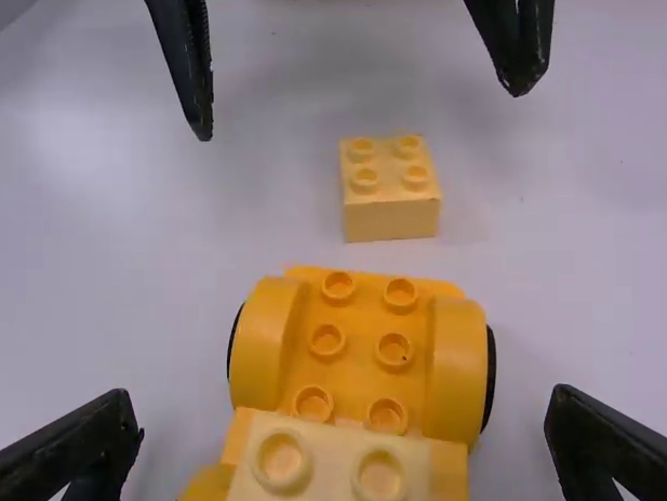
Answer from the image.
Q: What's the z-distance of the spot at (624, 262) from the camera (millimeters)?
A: around 138 mm
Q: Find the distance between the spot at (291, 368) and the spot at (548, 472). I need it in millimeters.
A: around 67 mm
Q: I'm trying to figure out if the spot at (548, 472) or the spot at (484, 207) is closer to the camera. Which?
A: the spot at (548, 472)
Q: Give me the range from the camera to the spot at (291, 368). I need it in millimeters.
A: around 98 mm
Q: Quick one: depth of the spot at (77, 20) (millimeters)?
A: around 306 mm
